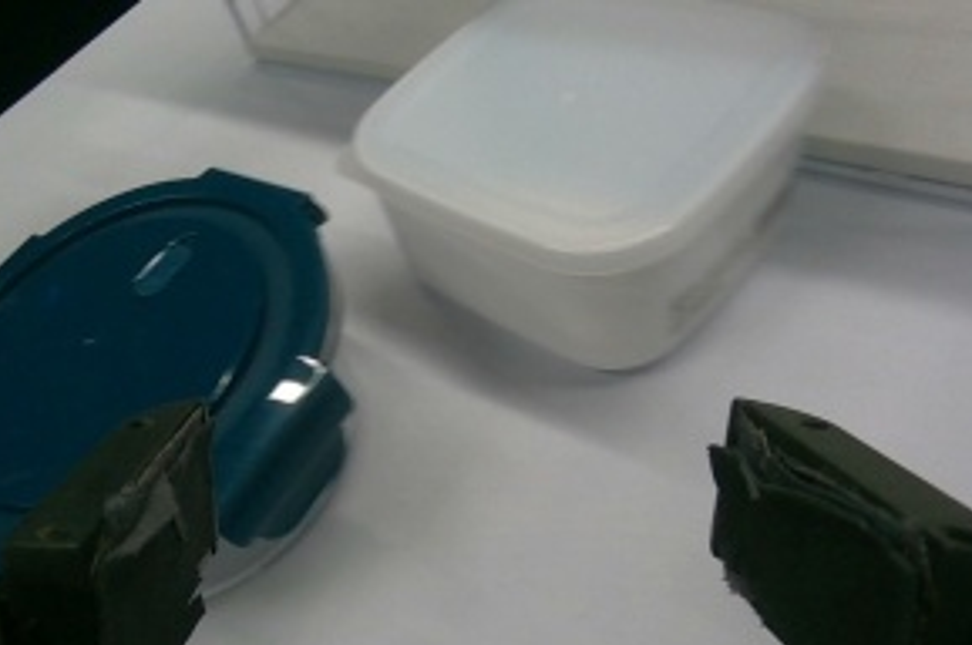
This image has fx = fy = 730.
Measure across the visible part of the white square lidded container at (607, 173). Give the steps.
Physical size ≈ 12.8 cm
Edges: (423, 58), (760, 233)
Size in pixels = √((760 − 423)² + (233 − 58)²) = 380 px
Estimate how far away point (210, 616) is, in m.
0.235
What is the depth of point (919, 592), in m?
0.067
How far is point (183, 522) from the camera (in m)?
0.086
